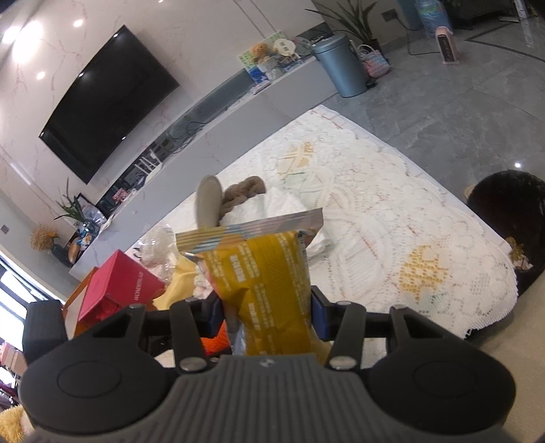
which of the spot @ (269, 279) and the red box @ (116, 290) does the camera see from farther away
Answer: the red box
What's the z-distance of the surface at (400, 183) from the camera?
Answer: 0.28 m
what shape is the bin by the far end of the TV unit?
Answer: It's roughly cylindrical, like an upright bucket.
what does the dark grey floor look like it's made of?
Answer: Glossy stone or ceramic tile
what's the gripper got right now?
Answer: A shiny orange-yellow packet
